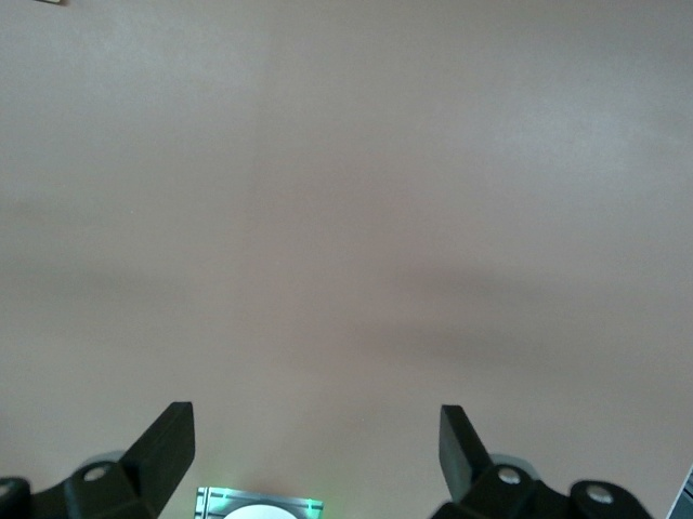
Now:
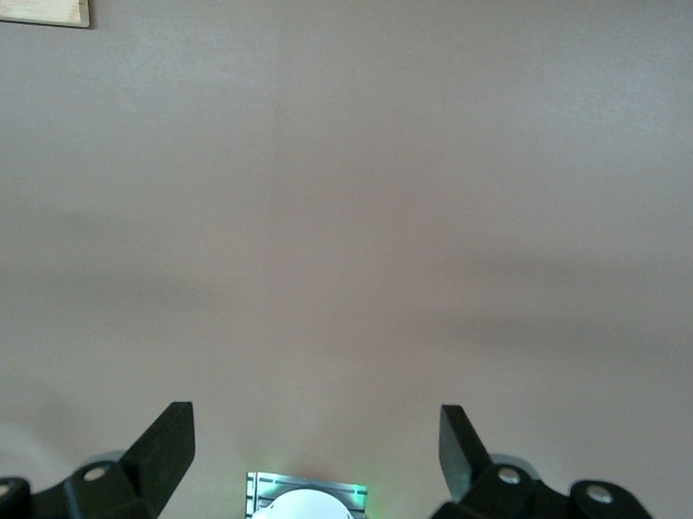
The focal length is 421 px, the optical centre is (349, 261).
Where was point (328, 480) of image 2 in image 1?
[283, 495]
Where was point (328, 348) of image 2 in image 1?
[294, 359]
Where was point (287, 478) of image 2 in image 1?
[240, 493]
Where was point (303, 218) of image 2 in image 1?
[278, 226]
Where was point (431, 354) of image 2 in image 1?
[396, 369]
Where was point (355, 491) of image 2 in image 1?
[309, 506]
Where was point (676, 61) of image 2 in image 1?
[636, 107]
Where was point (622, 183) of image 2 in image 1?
[584, 214]
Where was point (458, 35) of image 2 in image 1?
[446, 59]
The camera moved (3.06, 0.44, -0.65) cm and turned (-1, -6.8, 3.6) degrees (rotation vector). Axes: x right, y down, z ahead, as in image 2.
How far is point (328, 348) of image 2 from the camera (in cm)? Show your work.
Match in image 1: (294, 359)
Lens distortion: small
With the camera's turn undone = (294, 359) rotated by (1, 6.8, -3.6) degrees = (350, 352)
Parallax in x = 350 - 328 = 22 px
Pixels from centre = 350 - 349 = 1 px
Depth = (focal length * move right - pixels from centre * move ahead) / parallax = (421 * 3.06 - 1 * (-0.65)) / 22 = (1288.26 - (-0.65)) / 22 = 1288.91 / 22 = 58.6 cm
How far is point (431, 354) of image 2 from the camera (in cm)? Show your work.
Match in image 1: (396, 369)
Lens distortion: small
With the camera's turn undone = (396, 369) rotated by (1, 6.8, -3.6) degrees = (454, 359)
Parallax in x = 454 - 431 = 23 px
Pixels from centre = 454 - 349 = 105 px
Depth = (focal length * move right - pixels from centre * move ahead) / parallax = (421 * 3.06 - 105 * (-0.65)) / 23 = (1288.26 - (-68.25)) / 23 = 1356.51 / 23 = 59.0 cm
